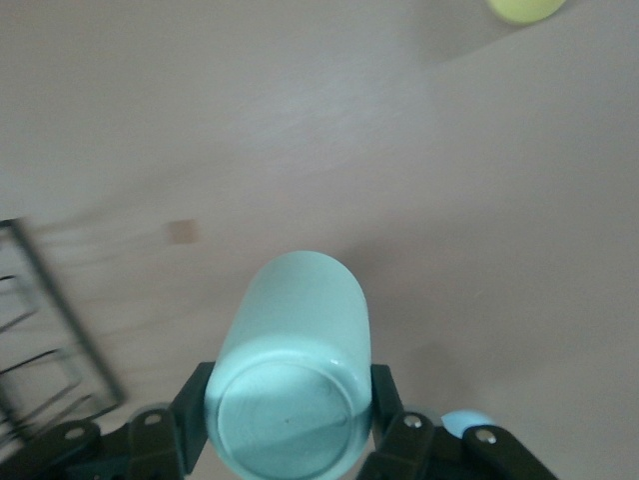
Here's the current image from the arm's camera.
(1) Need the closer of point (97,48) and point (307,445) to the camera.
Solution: point (307,445)
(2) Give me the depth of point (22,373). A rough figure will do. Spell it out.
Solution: forty-two centimetres
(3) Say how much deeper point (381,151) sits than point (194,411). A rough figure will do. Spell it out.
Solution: twenty-three centimetres
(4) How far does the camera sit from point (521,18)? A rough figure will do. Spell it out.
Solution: thirty-three centimetres
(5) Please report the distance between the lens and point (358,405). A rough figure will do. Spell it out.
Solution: twelve centimetres
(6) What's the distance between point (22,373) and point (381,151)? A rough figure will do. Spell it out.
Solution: forty-five centimetres
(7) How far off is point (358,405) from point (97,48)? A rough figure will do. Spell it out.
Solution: forty centimetres
